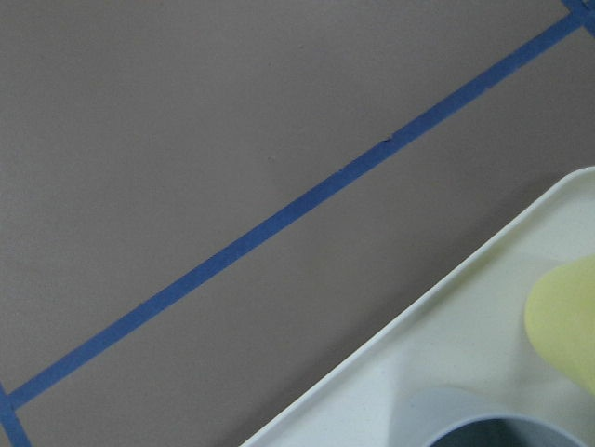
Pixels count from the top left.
Measured from the camera, the spot at pixel (x=471, y=35) is ten inches away.
As the crow flies, the spot at pixel (x=206, y=207) to the spot at pixel (x=135, y=358) is four inches.
The range from the camera to the spot at pixel (x=158, y=392) is nine inches.
From the lens, the spot at pixel (x=135, y=358) is about nine inches away.
